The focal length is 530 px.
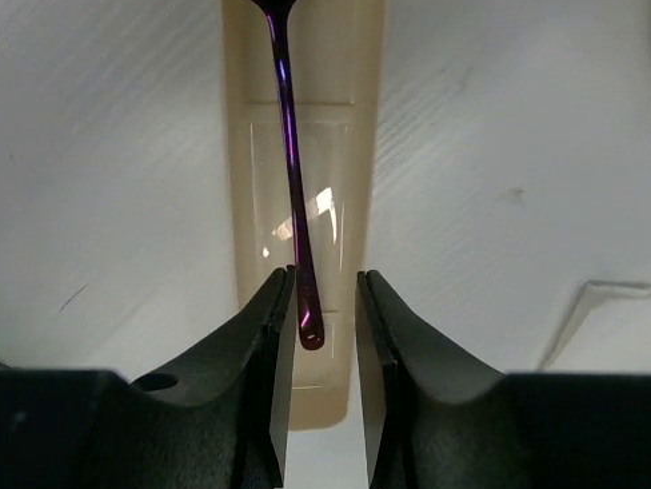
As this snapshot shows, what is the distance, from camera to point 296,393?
9.91 inches

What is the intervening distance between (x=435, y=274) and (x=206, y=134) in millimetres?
114

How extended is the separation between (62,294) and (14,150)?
0.065m

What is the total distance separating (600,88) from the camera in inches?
7.41

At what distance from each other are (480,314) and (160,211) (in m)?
0.151

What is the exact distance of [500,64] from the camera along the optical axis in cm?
18.0

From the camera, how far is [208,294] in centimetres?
22.5

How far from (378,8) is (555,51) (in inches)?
2.59

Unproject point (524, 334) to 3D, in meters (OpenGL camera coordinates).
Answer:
(0.099, -0.044, -0.258)

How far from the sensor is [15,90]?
0.557ft

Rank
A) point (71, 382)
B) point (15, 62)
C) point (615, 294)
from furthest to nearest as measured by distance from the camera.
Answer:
point (615, 294) > point (15, 62) > point (71, 382)

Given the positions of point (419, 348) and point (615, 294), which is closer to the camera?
point (419, 348)

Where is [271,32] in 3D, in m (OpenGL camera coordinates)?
(-0.016, 0.062, -0.151)

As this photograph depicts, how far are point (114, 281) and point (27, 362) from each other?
0.064 metres

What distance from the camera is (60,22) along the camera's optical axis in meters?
0.159

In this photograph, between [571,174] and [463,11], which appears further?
[571,174]

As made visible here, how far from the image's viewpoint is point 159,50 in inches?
6.57

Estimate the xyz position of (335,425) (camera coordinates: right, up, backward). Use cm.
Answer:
(0.5, -8.7, -25.7)

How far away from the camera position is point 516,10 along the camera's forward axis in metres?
0.170

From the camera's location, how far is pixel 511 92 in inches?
7.32

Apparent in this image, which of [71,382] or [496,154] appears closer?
[71,382]

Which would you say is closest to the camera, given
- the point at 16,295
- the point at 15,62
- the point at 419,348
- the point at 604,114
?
the point at 419,348

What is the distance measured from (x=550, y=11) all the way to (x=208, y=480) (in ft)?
0.581
